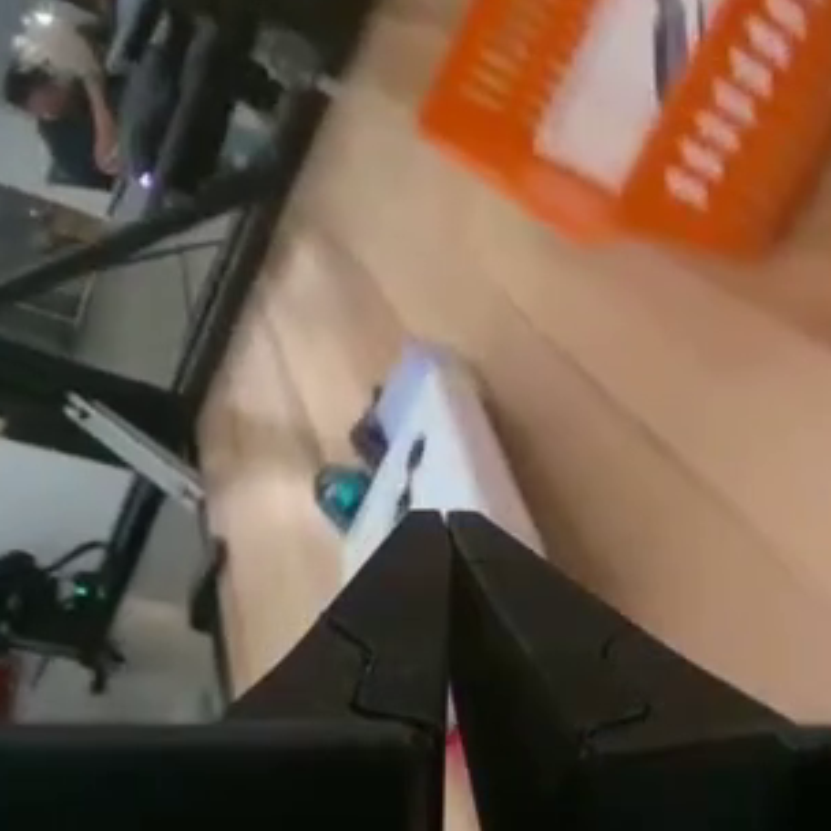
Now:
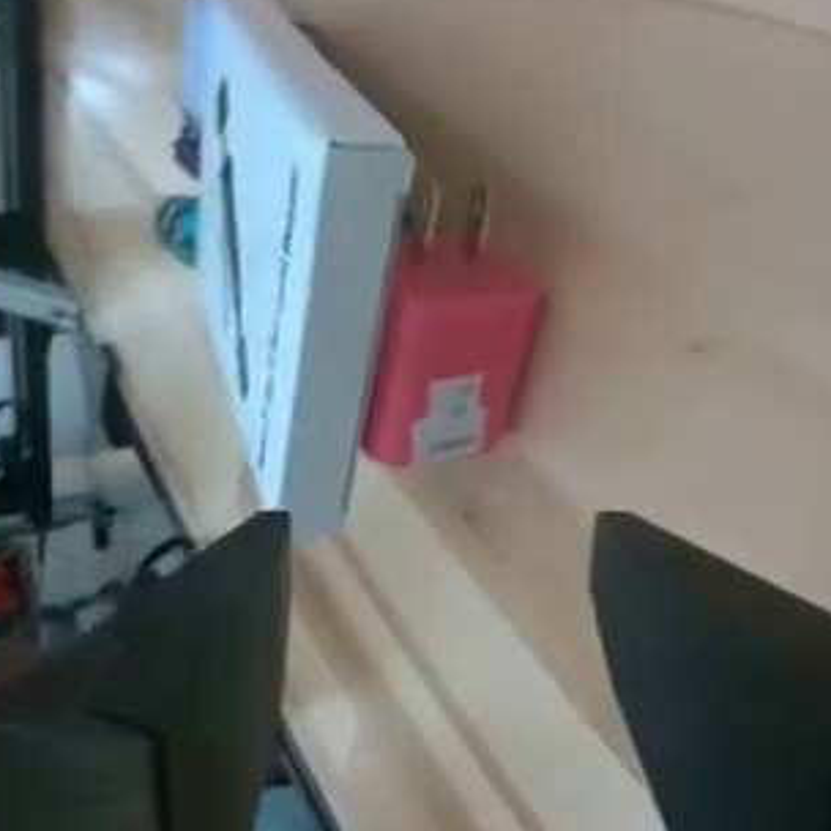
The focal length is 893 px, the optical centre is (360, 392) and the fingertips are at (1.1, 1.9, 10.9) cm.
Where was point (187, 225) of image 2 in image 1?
[341, 490]
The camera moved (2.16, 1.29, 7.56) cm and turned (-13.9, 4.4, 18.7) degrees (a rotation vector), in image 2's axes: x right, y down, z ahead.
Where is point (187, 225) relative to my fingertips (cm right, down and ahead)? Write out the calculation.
Match in image 1: (341, 490)
Lens distortion: small
With the camera's turn undone = (341, 490) rotated by (13.9, -4.4, -18.7) degrees = (270, 288)
Parallax in x = 270 − 187 = 83 px
Pixels from centre = 270 − 360 = -90 px
Depth = (focal length × move right − pixels from centre × move ahead) / parallax = (893 × 2.16 − (-90) × 7.56) / 83 = (1928.88 − (-680.4)) / 83 = 2609.28 / 83 = 31.4 cm
Right of the camera = (x − centre x) × depth / focal length = (187 − 360) × 31.4 / 893 = -6.1 cm
Down from the camera = (y − centre y) × depth / focal length = (225 − 392) × 31.4 / 893 = -5.9 cm
Offset = (right, down, depth) − fingertips = (-6.1, -5.9, 31.4) − (1.1, 1.9, 10.9) = (-7.2, -7.8, 20.5) cm
Between the fingers? no
